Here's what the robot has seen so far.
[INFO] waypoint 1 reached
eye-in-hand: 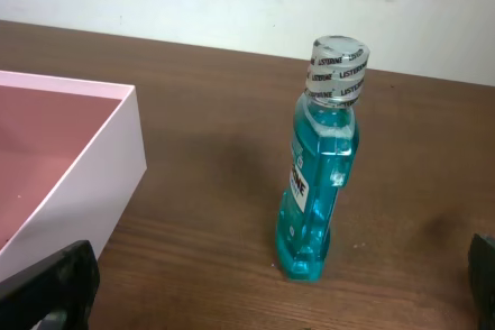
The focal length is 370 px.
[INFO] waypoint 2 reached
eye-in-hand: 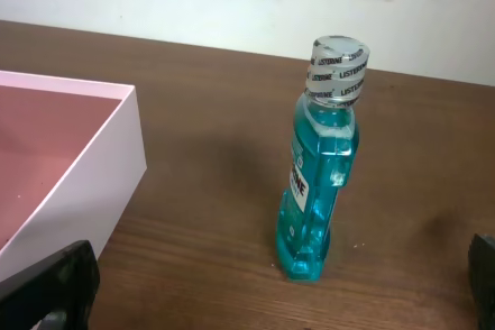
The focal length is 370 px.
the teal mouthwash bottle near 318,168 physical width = 3.7 cm
